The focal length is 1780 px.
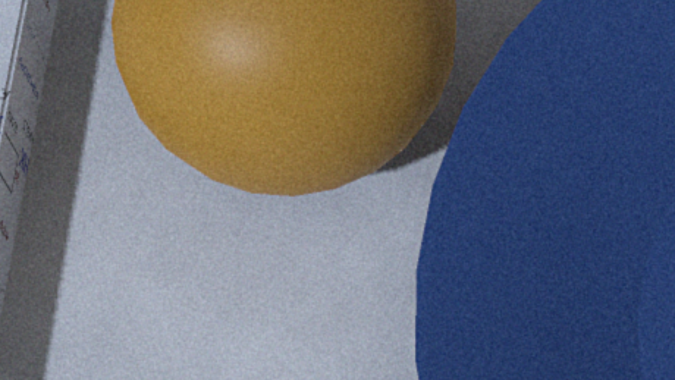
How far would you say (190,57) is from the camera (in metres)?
0.370

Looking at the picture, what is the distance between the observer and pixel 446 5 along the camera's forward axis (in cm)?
38.7

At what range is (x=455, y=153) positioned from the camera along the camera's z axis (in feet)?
1.307

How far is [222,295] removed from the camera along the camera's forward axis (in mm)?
415

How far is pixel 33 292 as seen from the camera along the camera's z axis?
0.418 metres

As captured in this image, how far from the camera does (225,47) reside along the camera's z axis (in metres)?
0.366

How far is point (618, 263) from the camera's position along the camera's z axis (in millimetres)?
405

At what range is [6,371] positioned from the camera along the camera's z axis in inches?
16.18

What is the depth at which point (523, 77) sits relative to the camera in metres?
0.407
